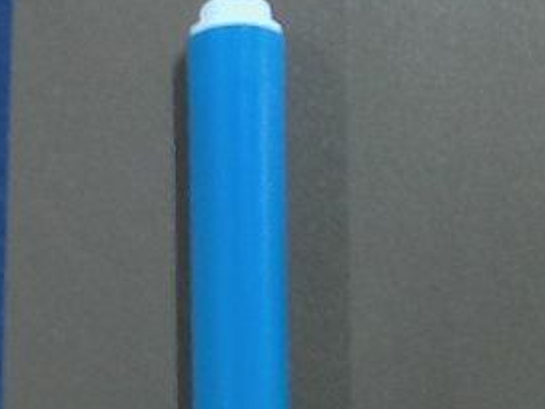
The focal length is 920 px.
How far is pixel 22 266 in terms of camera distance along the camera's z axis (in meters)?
0.15

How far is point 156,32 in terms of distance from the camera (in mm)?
160

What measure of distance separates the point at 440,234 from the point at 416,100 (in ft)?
0.08

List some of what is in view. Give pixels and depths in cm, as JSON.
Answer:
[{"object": "blue pen", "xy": [242, 362], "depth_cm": 14.4}]

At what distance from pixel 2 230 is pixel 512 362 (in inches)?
3.52

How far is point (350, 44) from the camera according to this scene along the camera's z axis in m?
0.16

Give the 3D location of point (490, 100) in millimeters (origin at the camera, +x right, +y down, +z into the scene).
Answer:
(37, -18, 165)

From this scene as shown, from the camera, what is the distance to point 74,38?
159 mm

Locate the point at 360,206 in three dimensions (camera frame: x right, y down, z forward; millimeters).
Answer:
(15, 0, 161)

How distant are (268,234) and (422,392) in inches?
1.55

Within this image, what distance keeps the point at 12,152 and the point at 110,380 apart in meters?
0.04

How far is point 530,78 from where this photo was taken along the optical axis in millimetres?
165

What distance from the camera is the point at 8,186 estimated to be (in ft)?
0.51

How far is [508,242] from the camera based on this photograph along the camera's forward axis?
0.16m

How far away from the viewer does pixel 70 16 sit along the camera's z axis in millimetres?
159

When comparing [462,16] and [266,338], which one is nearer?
[266,338]
